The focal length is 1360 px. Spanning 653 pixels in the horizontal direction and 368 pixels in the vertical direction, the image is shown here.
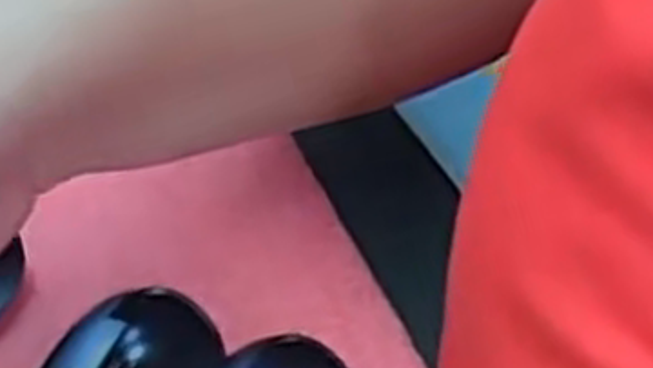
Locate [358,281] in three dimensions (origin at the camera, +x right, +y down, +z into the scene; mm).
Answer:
(9, 27, 371)

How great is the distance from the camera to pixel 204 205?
378mm

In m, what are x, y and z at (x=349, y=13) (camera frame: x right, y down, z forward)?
(0.005, -0.040, 0.319)

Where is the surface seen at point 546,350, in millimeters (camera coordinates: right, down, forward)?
(38, 29, 237)

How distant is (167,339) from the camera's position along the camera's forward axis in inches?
13.15

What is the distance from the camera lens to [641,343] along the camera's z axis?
220mm

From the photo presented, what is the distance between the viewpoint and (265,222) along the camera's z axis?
0.379 meters

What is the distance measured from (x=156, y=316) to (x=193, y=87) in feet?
0.227

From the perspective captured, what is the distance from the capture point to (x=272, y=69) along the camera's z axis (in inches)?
12.13

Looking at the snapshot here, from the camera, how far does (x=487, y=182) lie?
0.263 m

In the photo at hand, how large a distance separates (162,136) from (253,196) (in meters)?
0.088

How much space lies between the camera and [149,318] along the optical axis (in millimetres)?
334

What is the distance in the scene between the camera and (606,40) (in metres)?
0.228

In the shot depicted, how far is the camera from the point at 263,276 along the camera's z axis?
1.215 feet

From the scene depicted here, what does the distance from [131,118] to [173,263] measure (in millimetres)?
92

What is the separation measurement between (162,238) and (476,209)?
126 mm

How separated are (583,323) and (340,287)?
0.145 metres
